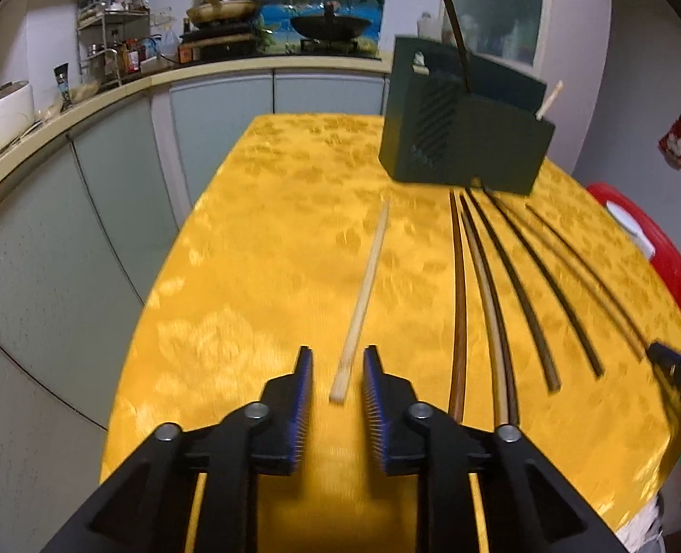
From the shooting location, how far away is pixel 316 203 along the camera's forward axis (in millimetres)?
258

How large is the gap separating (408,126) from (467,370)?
23.0 centimetres

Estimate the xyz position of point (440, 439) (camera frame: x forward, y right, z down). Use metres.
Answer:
(0.067, 0.027, 0.044)

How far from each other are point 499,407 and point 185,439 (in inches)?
5.86

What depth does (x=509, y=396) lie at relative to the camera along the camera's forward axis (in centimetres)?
13.4

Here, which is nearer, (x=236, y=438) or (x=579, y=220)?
(x=236, y=438)

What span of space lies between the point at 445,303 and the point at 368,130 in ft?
1.184

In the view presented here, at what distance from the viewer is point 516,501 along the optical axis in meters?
0.042

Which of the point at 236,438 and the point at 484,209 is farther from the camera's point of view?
the point at 484,209

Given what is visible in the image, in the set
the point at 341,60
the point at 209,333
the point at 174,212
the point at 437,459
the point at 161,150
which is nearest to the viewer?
the point at 437,459

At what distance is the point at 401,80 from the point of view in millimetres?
244

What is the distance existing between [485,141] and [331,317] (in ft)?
0.852

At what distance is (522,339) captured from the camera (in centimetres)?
16.6

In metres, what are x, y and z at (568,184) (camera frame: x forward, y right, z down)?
(0.424, 0.448, -0.185)

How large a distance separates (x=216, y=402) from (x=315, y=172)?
0.256m

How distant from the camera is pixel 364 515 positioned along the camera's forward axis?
0.307 ft

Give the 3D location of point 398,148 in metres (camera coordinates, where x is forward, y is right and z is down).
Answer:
(0.279, 0.061, -0.133)

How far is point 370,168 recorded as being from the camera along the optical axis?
326mm

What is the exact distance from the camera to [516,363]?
0.501ft

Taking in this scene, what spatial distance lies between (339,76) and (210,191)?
772 millimetres

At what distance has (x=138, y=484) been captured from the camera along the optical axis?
0.148ft

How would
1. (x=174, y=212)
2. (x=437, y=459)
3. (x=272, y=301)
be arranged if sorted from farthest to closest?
(x=174, y=212) > (x=272, y=301) > (x=437, y=459)
